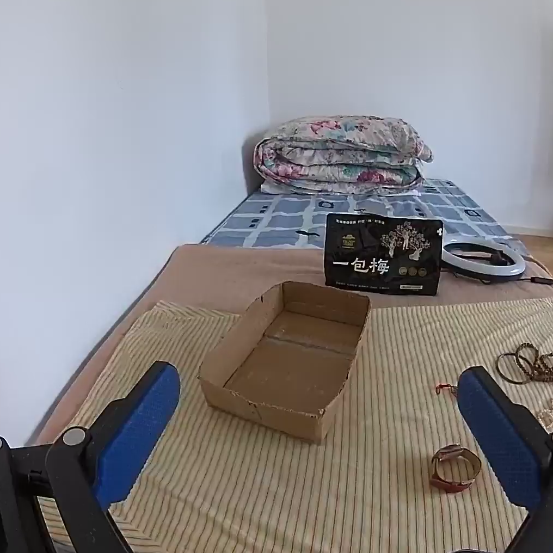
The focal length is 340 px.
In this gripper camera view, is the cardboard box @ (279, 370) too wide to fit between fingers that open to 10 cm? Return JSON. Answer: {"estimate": true}
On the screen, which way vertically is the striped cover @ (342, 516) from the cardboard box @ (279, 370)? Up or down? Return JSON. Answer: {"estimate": "down"}
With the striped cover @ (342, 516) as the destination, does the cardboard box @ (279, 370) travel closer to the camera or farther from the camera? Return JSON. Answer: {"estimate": "closer"}
